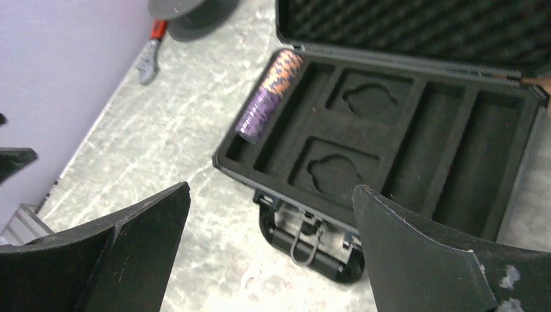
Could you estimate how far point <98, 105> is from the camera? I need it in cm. Close to 68.4 cm.
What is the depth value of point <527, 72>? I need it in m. It's 0.283 m away.
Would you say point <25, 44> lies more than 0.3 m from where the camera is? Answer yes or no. yes
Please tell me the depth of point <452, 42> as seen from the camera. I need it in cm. 31.6 cm from the camera.
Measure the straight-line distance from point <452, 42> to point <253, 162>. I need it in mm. Approximately 272 mm.
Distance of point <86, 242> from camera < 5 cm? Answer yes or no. no
